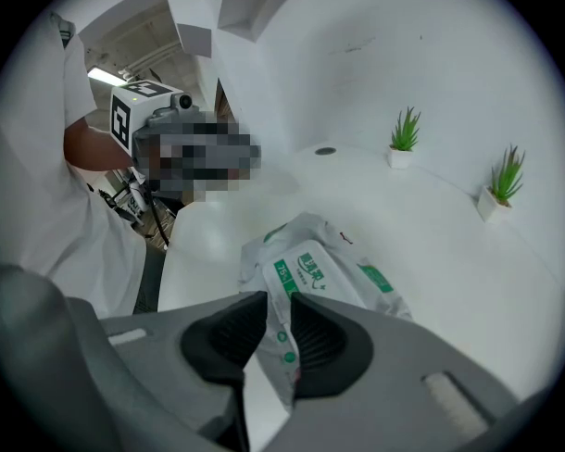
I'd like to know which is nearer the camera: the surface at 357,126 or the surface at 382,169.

the surface at 382,169

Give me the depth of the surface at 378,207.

around 206 mm

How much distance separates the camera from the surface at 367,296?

around 103 mm

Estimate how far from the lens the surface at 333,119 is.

around 403 mm

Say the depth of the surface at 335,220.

around 214 mm

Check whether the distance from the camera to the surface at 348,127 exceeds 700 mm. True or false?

false

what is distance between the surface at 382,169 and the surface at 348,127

around 214 mm

